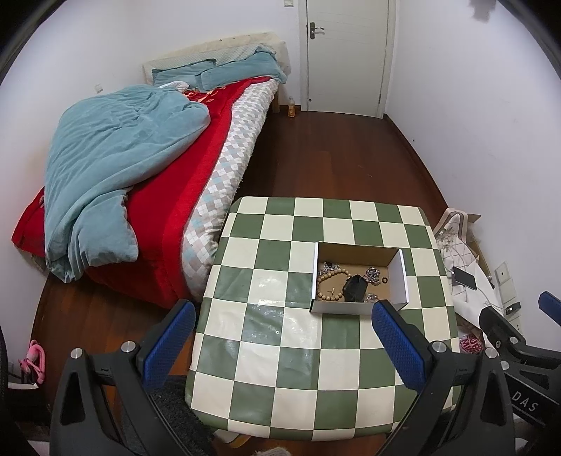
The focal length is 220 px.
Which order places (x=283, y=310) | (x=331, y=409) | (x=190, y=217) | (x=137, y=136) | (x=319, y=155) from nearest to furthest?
(x=331, y=409) → (x=283, y=310) → (x=190, y=217) → (x=137, y=136) → (x=319, y=155)

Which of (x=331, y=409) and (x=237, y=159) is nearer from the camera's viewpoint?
(x=331, y=409)

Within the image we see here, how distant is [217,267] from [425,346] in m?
0.454

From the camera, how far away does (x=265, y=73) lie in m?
1.437

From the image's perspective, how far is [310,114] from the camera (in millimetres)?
2025

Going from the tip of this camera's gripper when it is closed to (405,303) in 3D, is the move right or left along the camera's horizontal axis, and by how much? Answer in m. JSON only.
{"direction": "right", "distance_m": 0.222}

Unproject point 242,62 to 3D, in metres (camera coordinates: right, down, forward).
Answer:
(-0.365, -1.594, 1.450)

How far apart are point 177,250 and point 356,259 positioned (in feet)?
1.359

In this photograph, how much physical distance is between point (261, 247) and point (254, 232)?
0.162 ft

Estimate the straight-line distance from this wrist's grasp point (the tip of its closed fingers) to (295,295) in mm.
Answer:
307

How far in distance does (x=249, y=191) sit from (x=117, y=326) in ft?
3.569

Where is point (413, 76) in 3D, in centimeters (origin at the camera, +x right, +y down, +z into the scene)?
(109.6, -134.6, 114.9)

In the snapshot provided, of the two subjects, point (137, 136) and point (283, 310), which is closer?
point (283, 310)

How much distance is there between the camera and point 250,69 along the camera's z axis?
1.421 metres

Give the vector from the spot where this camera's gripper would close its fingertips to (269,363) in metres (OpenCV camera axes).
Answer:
(-0.023, 0.194, 0.214)

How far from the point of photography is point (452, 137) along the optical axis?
0.907 m

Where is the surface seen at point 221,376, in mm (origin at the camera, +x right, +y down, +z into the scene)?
(-112, 255, 327)

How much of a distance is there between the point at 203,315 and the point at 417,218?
609mm

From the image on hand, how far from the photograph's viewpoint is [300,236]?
513mm

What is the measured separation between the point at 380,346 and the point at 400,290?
117 millimetres

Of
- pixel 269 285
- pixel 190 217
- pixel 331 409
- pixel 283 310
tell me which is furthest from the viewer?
pixel 190 217

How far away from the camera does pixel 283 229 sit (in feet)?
1.732

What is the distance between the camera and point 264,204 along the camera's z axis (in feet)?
1.913

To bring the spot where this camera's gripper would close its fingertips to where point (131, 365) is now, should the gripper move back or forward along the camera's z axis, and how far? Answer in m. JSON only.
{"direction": "back", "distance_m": 0.076}

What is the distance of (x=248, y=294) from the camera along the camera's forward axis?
0.430 metres

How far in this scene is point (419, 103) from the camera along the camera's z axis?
1.205m

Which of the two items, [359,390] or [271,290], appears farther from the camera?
[271,290]
